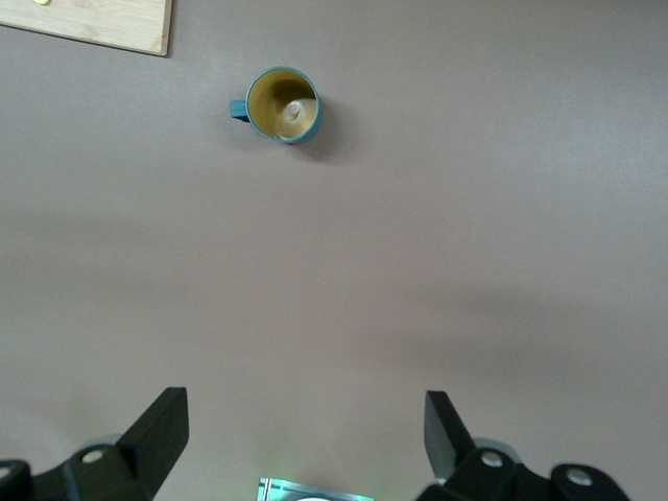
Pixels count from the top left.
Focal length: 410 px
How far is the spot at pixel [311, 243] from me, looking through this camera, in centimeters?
Estimated at 57.8 centimeters.

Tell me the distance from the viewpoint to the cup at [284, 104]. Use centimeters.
Around 54.0 centimeters.

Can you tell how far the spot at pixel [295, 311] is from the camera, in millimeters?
Depth: 599 millimeters.

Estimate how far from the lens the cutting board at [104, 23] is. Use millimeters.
Maybe 530 millimeters.

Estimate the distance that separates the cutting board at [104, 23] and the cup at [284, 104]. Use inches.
Straight line: 10.2 inches.

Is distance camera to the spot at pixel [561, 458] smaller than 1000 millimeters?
yes

